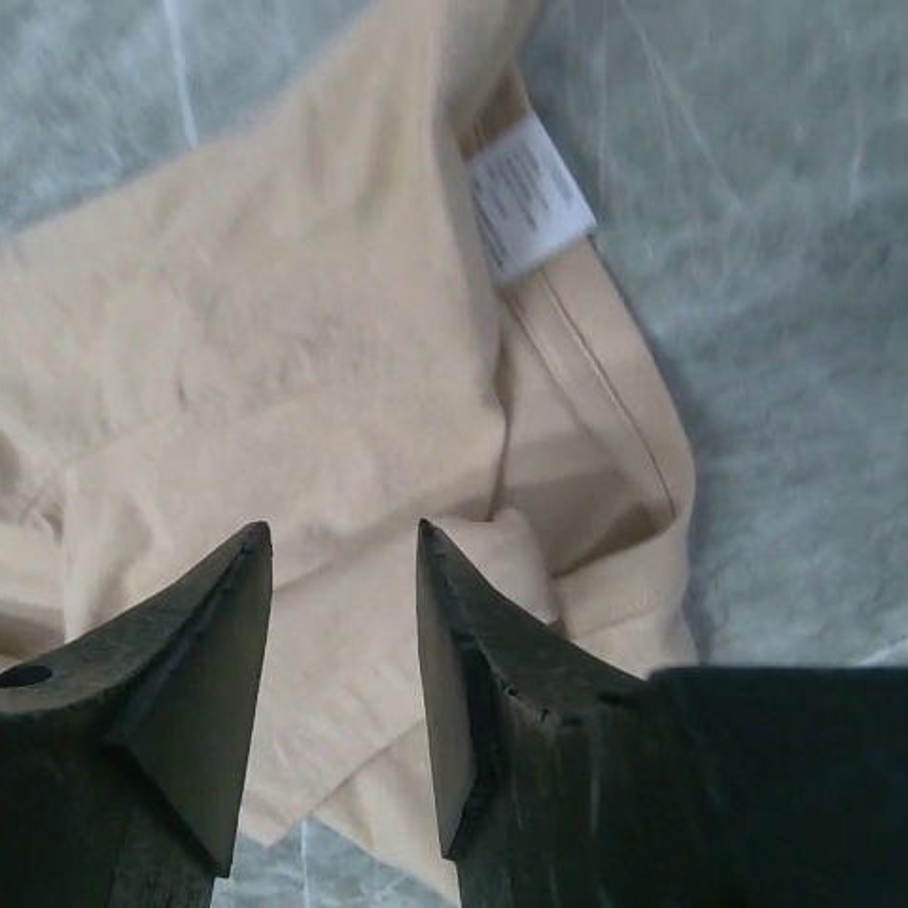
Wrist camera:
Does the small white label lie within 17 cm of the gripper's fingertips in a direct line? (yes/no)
yes
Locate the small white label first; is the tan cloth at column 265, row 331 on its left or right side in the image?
left
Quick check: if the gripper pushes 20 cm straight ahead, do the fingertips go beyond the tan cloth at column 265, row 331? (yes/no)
yes
